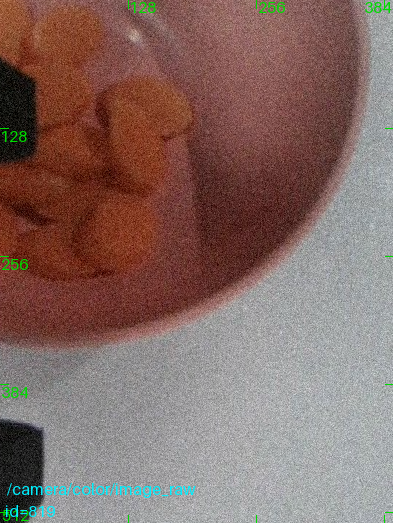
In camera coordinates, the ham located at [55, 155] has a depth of 18.4 cm.
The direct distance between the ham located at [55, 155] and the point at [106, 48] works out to 4.3 cm.
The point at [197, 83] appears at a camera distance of 20.4 cm.
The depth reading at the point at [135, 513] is 20.1 cm.
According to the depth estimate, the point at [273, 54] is 18.8 cm from the camera.
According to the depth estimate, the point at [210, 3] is 19.7 cm from the camera.
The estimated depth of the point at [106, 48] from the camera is 20.7 cm.
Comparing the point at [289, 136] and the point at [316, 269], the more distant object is the point at [316, 269].
